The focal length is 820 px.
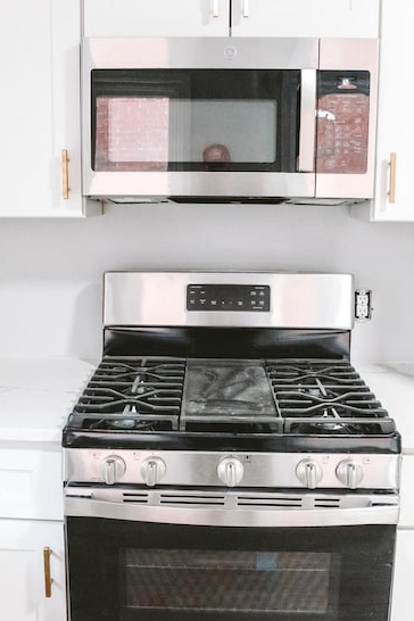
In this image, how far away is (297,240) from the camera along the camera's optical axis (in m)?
2.44

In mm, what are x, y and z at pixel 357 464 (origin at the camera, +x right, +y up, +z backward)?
(326, -334, -1749)

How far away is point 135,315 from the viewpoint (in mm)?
2327

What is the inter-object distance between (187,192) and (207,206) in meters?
0.39

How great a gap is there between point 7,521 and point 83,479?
0.24 m

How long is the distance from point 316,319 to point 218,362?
302mm

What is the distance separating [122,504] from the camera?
1765 mm

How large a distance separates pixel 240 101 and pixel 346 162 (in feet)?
0.97

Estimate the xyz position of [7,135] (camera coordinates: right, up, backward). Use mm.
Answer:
(-505, 438, -2103)

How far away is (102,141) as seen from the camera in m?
2.05

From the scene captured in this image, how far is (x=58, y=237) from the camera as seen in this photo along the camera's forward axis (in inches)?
96.6

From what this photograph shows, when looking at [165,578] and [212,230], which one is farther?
[212,230]

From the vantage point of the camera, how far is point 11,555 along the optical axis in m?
1.86

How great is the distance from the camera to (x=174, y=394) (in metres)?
1.96

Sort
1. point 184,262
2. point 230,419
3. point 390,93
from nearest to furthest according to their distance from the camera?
point 230,419
point 390,93
point 184,262

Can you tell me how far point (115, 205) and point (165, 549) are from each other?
3.52ft

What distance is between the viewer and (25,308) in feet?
8.11

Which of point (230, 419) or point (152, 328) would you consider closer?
point (230, 419)

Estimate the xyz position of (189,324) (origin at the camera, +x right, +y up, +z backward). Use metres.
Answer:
(-0.05, -0.04, -2.32)

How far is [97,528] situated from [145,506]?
12 cm

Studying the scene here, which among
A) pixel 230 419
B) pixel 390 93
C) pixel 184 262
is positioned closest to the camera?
pixel 230 419

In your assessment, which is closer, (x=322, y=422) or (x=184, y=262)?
(x=322, y=422)

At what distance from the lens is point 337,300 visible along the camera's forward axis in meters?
2.32
